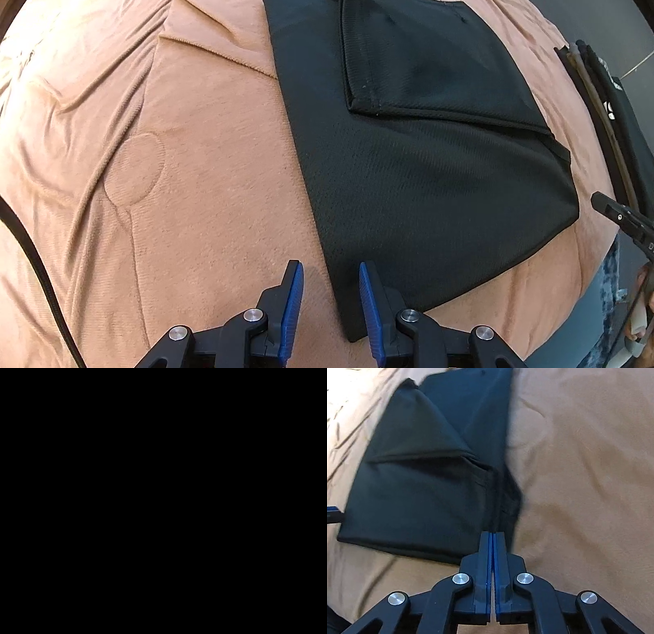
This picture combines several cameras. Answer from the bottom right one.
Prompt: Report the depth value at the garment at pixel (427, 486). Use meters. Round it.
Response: ~0.26 m.

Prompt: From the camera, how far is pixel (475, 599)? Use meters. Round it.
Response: ~0.08 m.

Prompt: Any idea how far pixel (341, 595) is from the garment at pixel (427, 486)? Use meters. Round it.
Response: ~0.25 m.

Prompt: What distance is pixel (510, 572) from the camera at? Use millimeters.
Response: ~90 mm.

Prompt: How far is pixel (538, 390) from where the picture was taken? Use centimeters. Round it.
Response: ~25 cm.

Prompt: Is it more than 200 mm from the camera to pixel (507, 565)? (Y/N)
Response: N.

